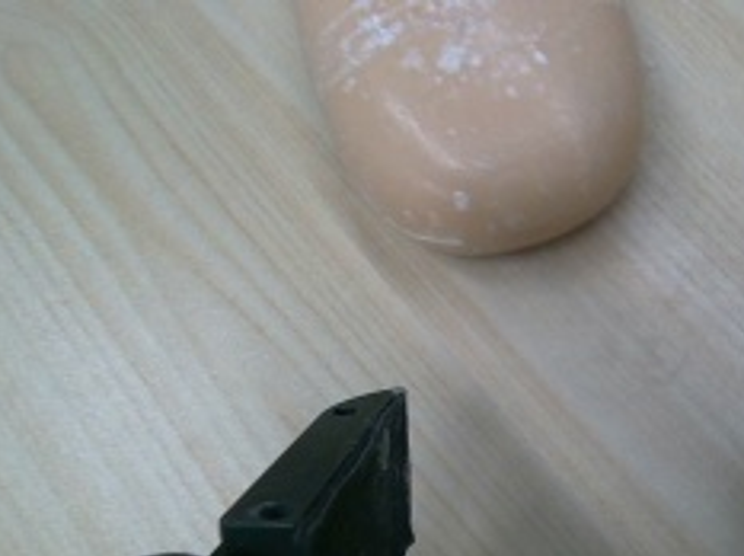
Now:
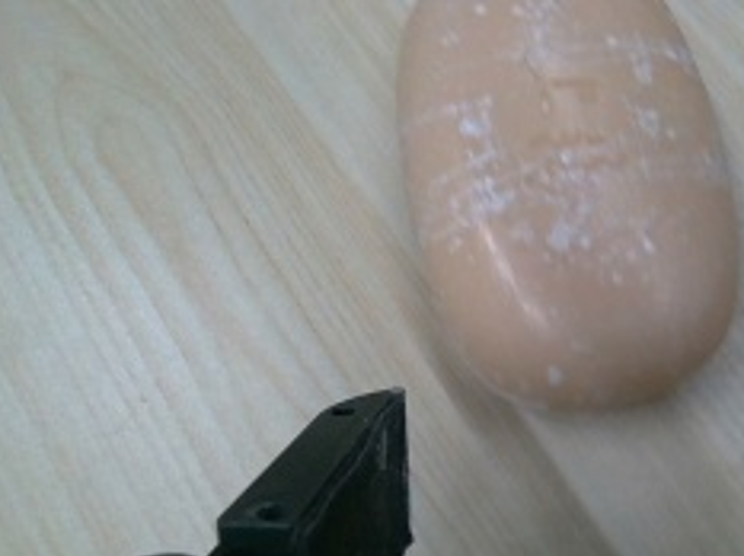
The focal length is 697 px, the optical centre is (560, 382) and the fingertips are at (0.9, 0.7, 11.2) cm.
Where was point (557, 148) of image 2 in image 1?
out of view
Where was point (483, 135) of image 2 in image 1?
out of view
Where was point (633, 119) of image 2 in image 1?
out of view
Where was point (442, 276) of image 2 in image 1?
[341, 121]
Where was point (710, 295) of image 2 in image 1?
[611, 103]
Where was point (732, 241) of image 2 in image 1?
[631, 58]
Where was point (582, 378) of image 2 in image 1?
[489, 199]
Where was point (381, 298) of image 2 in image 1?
[297, 180]
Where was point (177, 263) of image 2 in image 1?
[93, 173]
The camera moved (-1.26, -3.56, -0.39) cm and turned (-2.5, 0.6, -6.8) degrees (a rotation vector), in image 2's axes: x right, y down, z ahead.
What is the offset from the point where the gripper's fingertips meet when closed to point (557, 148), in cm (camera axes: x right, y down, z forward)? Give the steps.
Match in image 1: out of view, so can't triangulate
Depth ≈ 11.7 cm
Right of the camera = (x − centre x) × depth / focal length = (557 − 560) × 11.7 / 697 = -0.1 cm
Down from the camera = (y − centre y) × depth / focal length = (148 − 382) × 11.7 / 697 = -3.9 cm
Offset = (right, down, depth) − fingertips = (-0.1, -3.9, 11.7) − (0.9, 0.7, 11.2) = (-1.0, -4.6, 0.5) cm
Is that point where the fingertips would close? no
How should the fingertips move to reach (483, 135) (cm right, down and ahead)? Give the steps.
Match in image 1: out of view, so can't triangulate
Depth ≈ 11.8 cm
Right of the camera = (x − centre x) × depth / focal length = (483 − 560) × 11.8 / 697 = -1.3 cm
Down from the camera = (y − centre y) × depth / focal length = (135 − 382) × 11.8 / 697 = -4.2 cm
Offset = (right, down, depth) − fingertips = (-1.3, -4.2, 11.8) − (0.9, 0.7, 11.2) = (-2.2, -4.9, 0.6) cm
Is that point where the fingertips would close? no
